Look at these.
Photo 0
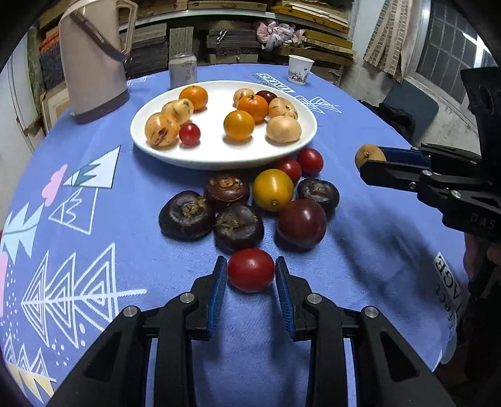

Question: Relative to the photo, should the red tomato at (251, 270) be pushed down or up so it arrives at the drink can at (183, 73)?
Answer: up

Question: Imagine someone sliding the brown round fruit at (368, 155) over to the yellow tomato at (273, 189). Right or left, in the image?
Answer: left

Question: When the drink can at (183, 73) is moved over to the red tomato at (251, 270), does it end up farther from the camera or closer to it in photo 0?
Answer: closer

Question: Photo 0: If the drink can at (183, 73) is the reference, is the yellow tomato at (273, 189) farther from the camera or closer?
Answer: closer

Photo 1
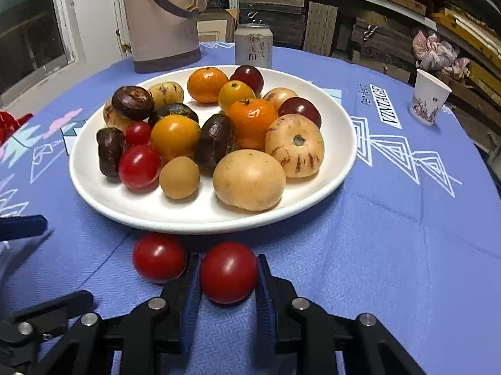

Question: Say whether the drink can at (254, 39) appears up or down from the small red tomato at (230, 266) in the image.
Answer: up

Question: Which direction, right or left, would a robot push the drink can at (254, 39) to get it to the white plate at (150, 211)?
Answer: left

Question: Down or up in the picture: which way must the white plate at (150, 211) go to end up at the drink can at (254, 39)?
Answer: up

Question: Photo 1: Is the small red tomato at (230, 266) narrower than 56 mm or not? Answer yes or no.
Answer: yes

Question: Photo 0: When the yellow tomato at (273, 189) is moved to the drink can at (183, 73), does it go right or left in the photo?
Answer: left

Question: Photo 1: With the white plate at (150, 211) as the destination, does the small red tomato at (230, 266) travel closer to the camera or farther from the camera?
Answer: farther

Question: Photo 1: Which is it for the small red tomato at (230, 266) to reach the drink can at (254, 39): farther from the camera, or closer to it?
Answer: farther

